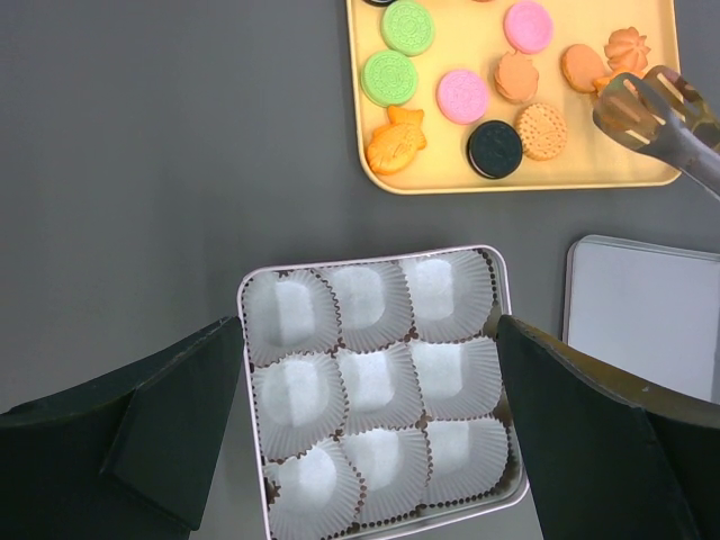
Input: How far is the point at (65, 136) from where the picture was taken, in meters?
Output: 0.297 meters or so.
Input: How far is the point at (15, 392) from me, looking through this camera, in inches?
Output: Maybe 11.2 inches.
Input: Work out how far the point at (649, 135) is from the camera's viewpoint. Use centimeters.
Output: 31.6 centimeters from the camera.
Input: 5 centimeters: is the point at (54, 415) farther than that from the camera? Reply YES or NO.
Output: YES.
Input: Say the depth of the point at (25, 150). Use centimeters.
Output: The camera is 29.1 centimeters from the point at (25, 150).
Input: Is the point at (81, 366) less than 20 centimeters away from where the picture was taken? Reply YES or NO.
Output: NO.
